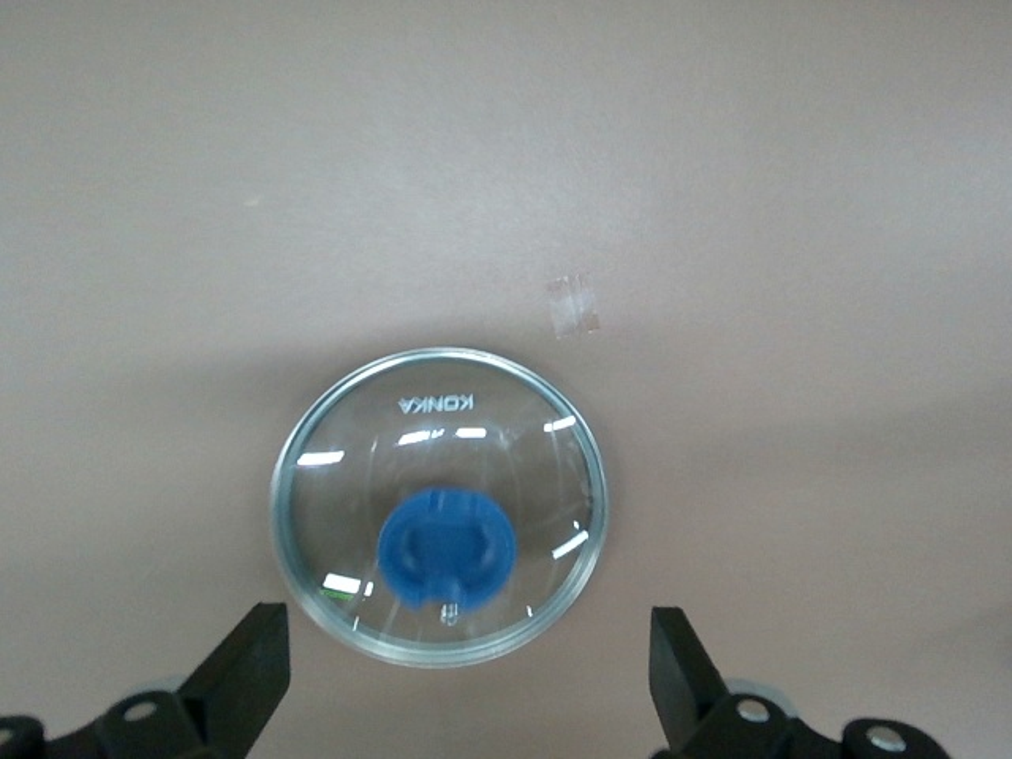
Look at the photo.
1. Confirm or deny: the lid is wider than 100mm. True or false?
True.
